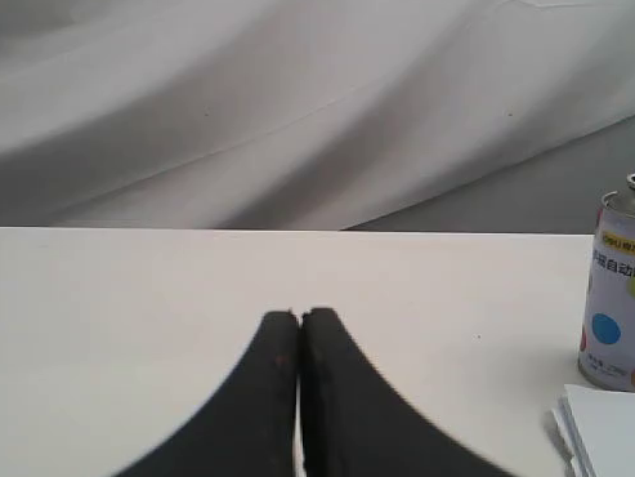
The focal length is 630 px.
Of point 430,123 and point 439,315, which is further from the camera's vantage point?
point 430,123

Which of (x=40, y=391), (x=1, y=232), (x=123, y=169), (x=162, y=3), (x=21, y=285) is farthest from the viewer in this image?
(x=123, y=169)

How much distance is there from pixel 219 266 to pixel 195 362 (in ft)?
0.561

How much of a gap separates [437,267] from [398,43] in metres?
0.374

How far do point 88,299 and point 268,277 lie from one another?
0.173 m

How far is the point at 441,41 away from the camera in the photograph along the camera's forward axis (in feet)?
2.842

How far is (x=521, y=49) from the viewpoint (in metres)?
0.871

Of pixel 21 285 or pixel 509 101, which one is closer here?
pixel 21 285

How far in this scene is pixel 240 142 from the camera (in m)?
0.940

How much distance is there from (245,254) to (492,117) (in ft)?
1.448

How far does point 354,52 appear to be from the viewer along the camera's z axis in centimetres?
87.5

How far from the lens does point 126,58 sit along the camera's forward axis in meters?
0.874

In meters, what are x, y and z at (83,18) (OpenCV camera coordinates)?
(-0.324, -0.303, 0.858)

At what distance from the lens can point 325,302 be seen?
58.2 cm

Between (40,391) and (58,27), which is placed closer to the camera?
(40,391)

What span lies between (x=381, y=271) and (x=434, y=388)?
187 mm

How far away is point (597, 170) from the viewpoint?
0.943m

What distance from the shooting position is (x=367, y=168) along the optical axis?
0.962 metres

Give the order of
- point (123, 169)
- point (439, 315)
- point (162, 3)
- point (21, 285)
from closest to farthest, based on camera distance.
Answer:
point (439, 315), point (21, 285), point (162, 3), point (123, 169)

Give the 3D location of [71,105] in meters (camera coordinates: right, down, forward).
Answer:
(-0.349, -0.189, 0.885)

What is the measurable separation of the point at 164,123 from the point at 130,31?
0.133 m

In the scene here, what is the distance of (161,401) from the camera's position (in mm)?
460

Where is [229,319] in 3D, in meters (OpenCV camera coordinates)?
(-0.078, 0.071, 0.562)
